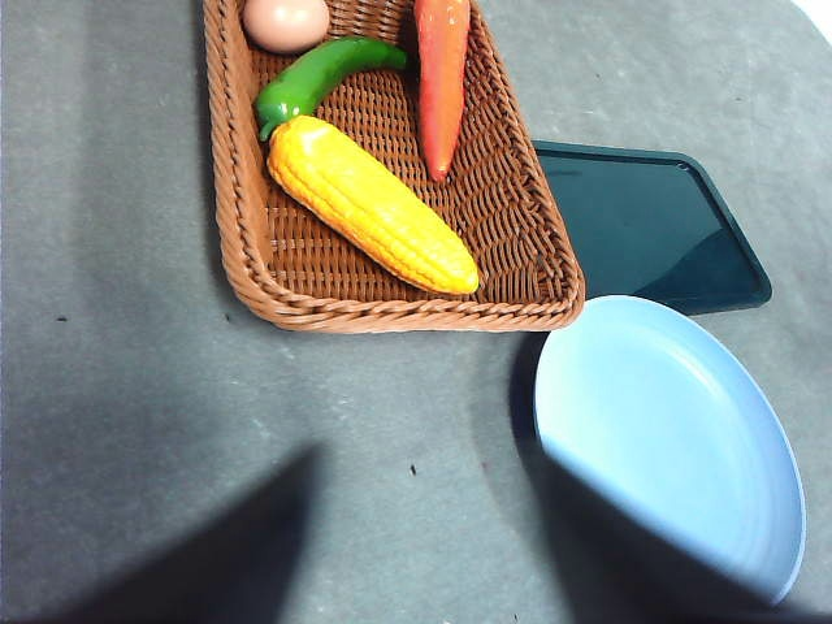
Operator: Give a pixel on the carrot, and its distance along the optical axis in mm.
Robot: [442, 79], 403 millimeters
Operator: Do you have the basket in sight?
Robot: yes
